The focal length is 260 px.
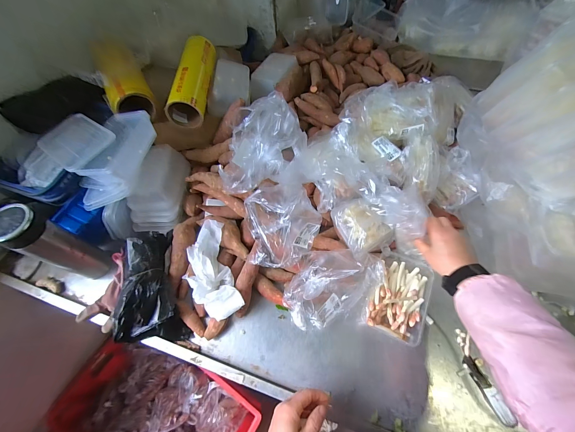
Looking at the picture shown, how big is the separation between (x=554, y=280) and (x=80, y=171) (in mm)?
900

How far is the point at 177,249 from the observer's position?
1.912ft

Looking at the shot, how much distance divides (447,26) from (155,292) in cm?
113.2

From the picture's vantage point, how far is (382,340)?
1.677ft

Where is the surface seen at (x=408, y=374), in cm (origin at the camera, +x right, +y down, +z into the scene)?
(22.8, 29.9, 48.9)

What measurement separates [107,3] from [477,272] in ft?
3.238

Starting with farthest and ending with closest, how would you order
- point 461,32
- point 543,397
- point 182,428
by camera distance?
point 182,428
point 461,32
point 543,397

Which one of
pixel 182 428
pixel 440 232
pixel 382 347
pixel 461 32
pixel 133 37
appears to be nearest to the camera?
pixel 440 232

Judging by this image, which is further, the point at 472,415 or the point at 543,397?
the point at 472,415

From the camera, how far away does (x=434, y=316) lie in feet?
1.739

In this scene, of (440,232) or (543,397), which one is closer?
(543,397)

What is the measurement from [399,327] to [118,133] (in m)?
0.713

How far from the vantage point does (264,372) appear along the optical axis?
0.507 metres

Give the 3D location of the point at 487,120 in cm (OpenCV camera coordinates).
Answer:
(42.1, -19.9, 54.4)

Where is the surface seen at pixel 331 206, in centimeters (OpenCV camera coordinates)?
(9.6, -2.1, 57.0)

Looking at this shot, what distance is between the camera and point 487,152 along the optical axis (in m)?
0.546

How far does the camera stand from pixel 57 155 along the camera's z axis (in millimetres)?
517

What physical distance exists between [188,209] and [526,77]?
71.7cm

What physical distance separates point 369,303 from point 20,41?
92.2cm

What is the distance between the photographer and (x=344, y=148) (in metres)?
0.512

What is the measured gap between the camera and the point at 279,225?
57.2 centimetres

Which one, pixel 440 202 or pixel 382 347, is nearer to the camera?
pixel 382 347

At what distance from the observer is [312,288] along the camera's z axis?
482 mm
